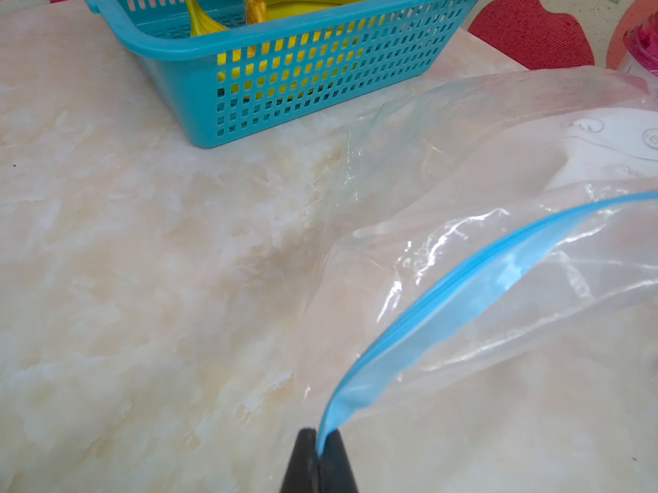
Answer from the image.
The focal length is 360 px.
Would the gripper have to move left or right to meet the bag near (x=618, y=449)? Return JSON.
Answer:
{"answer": "right"}
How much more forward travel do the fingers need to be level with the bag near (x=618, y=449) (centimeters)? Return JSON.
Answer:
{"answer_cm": 7.8}
